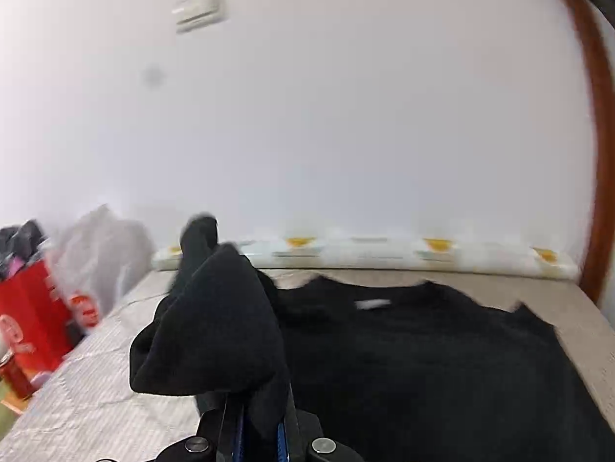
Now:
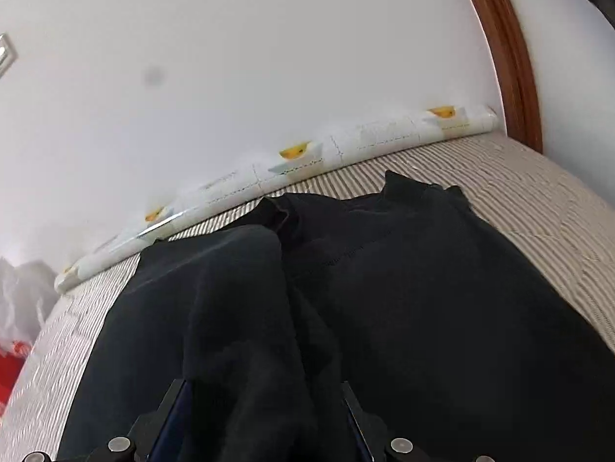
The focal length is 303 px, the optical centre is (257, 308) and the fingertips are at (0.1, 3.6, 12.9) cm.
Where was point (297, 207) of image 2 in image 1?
[455, 302]
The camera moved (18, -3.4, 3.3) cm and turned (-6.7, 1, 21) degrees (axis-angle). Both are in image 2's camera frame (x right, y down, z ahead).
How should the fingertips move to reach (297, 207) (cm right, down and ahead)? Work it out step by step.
In image 1: (455, 302)
Lens distortion: too large to triangulate
Estimated depth ≈ 28.8 cm
Right of the camera ≈ 4.0 cm
Down from the camera ≈ -10.1 cm
From the fingertips = (right, down, depth) − fingertips = (4.0, -10.1, 28.8) − (0.1, 3.6, 12.9) = (3.9, -13.7, 15.9) cm
Would closing now pinch that exact spot? no
